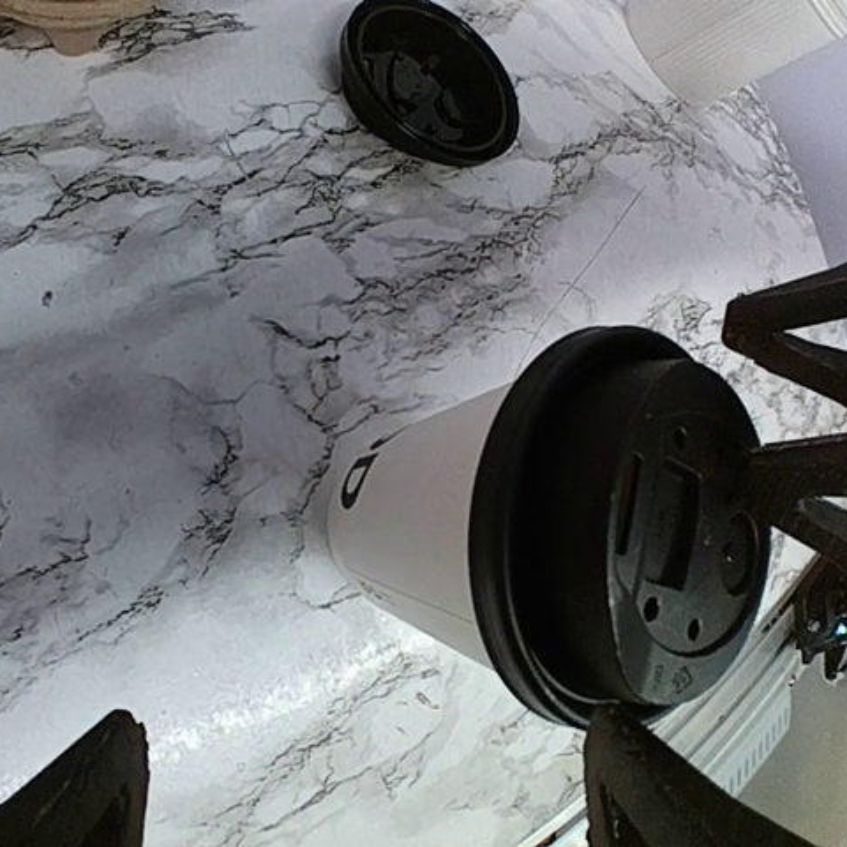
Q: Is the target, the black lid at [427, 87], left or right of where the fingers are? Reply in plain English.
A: Should be right.
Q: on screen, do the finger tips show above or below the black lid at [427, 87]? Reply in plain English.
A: In the picture, the finger tips are below the black lid at [427, 87].
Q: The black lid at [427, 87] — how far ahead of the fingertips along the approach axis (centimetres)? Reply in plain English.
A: It's 22.1 cm.
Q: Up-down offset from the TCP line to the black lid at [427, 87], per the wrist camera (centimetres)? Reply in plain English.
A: 13.2 cm up.
